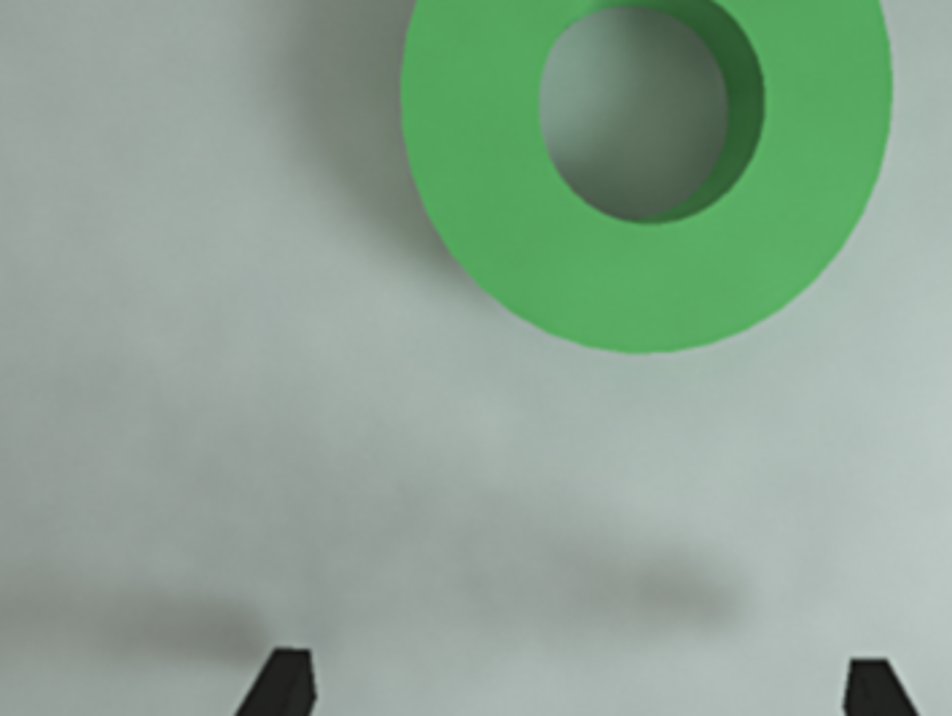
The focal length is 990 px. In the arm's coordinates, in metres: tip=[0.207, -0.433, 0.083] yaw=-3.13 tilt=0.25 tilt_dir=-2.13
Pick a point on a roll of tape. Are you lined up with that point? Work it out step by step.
Roll of tape: at (762, 33)
Where the gripper would land: (568, 640)
Error right in the picture: about 0.024 m
Error up in the picture: about 0.100 m
Picture right, in the arm's axes = (cos(yaw), sin(yaw)) = (cos(-3.13), sin(-3.13)) = (-1.000, -0.012)
Picture up, in the arm's axes = (-sin(yaw), cos(yaw)) = (0.012, -1.000)
Move = error right * picture right + error up * picture up = 0.024 * (-1.000, -0.012) + 0.100 * (0.012, -1.000) = (-0.023, -0.100) m
Target = tip + move = (0.207, -0.433) + (-0.023, -0.100) = (0.184, -0.533) m
Distance to move = sqrt((-0.023)^2 + (-0.100)^2) = 0.103 m
Lined up (within 0.02 m)? 0.103 >= 0.02, so no
